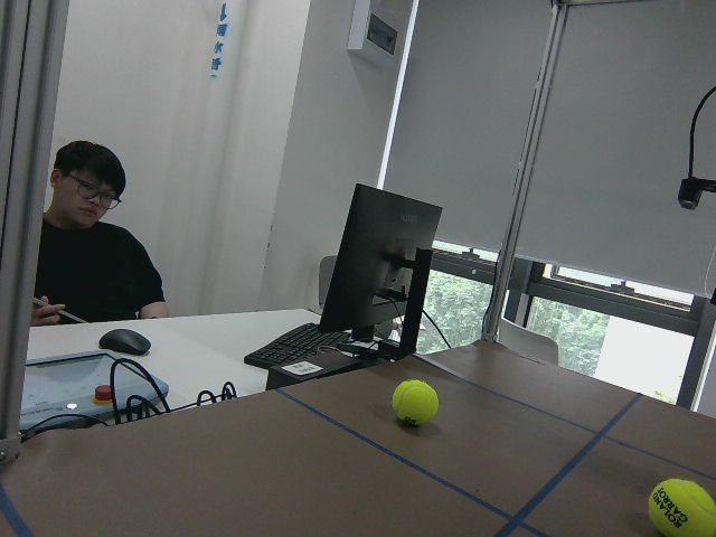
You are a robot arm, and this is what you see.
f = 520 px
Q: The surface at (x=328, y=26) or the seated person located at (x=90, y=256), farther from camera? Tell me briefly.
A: The surface at (x=328, y=26), I'd say.
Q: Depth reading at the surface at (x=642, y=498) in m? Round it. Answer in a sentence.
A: I'd estimate 0.69 meters.
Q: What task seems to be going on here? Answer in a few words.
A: Probably robot handling of tennis balls
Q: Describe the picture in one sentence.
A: Two yellow tennis balls rest on a brown surface marked with blue lines, while a person with glasses sits at a white desk with a monitor, keyboard and mouse near windows with blinds.
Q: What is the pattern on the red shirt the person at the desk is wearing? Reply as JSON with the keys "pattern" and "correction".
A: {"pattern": null, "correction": "The person's shirt is black, not red, and no pattern is visible on it."}
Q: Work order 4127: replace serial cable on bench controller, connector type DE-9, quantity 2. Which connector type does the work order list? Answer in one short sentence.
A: The work order lists a DE-9 connector.
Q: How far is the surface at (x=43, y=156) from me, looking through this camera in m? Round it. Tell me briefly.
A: Close to 0.47 meters.
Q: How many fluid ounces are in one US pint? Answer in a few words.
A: 16 US fluid ounces
